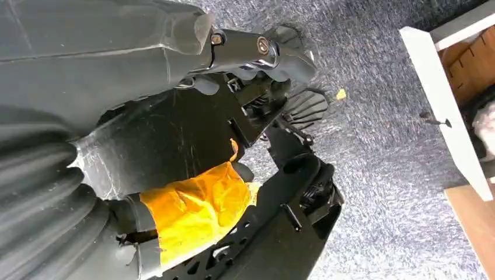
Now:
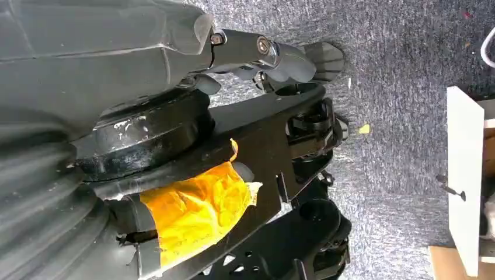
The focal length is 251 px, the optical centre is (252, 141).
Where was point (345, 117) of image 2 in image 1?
[320, 88]
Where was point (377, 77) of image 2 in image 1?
[335, 42]
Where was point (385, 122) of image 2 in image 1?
[357, 81]
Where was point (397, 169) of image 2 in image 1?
[385, 122]
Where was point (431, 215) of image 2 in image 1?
[433, 157]
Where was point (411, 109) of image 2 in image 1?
[375, 61]
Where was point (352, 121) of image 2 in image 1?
[327, 90]
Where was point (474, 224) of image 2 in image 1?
[467, 146]
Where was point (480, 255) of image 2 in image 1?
[488, 177]
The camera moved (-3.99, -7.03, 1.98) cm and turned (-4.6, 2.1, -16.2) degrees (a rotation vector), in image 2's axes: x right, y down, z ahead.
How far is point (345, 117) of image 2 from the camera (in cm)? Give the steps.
Same point in image 1: (320, 88)
Lens distortion: small
Corrected for the turn = (320, 88) rotated by (4.6, -2.1, 16.2) degrees = (326, 88)
Shift in y = 88 - 117 = -29 px
Pixels from centre = 88 - 141 = -53 px
Depth = (focal length * move down - pixels from centre * move ahead) / shift = (251 * (-7.03) - (-53) * 1.98) / (-29) = (-1764.53 - (-104.94)) / (-29) = -1659.59 / (-29) = 57.2 cm
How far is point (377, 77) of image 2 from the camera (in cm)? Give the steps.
Same point in image 1: (335, 42)
Lens distortion: small
Corrected for the turn = (335, 42) rotated by (4.6, -2.1, 16.2) degrees = (355, 46)
Shift in y = 46 - 77 = -31 px
Pixels from centre = 46 - 141 = -95 px
Depth = (focal length * move down - pixels from centre * move ahead) / shift = (251 * (-7.03) - (-95) * 1.98) / (-31) = (-1764.53 - (-188.1)) / (-31) = -1576.43 / (-31) = 50.9 cm
